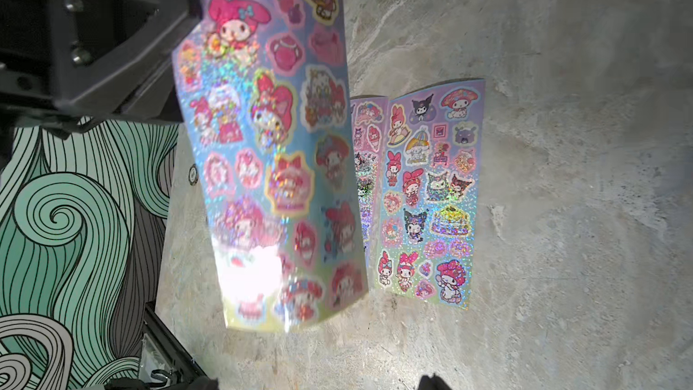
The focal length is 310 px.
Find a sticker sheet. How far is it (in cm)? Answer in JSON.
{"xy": [262, 73], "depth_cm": 12.3}
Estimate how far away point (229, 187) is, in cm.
13.5
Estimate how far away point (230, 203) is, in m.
0.136
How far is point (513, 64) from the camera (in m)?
0.223
